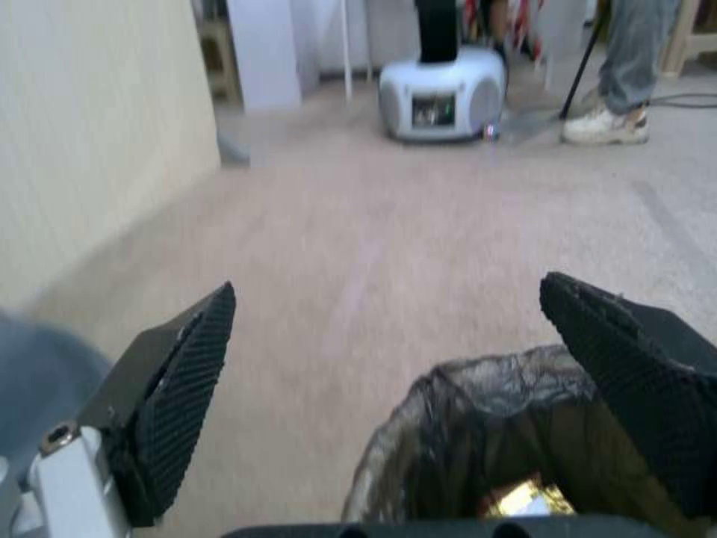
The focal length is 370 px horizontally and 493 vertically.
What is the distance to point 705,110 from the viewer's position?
4.569ft

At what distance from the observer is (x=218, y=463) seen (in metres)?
0.500

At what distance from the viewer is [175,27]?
1155mm

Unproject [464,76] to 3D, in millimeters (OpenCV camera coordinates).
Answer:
(395, -531, 1316)

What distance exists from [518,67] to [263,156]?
1681mm

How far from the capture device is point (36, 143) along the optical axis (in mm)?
822

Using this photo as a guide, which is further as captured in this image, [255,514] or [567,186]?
[567,186]

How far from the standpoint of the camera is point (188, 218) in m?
1.088

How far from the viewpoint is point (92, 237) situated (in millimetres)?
958

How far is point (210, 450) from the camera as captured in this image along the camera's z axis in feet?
1.691

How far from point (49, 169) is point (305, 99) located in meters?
1.467

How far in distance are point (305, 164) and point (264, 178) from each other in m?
0.164

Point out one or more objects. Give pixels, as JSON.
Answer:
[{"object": "trash bin", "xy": [479, 418]}]

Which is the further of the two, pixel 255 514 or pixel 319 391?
pixel 319 391

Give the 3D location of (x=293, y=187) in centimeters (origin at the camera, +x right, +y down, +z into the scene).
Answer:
(-20.2, -20.5, 119.1)

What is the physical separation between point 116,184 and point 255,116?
1.023 m

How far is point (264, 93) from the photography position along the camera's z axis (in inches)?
80.47

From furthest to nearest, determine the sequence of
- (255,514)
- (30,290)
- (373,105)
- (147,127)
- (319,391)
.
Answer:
(373,105) > (147,127) > (30,290) > (319,391) > (255,514)
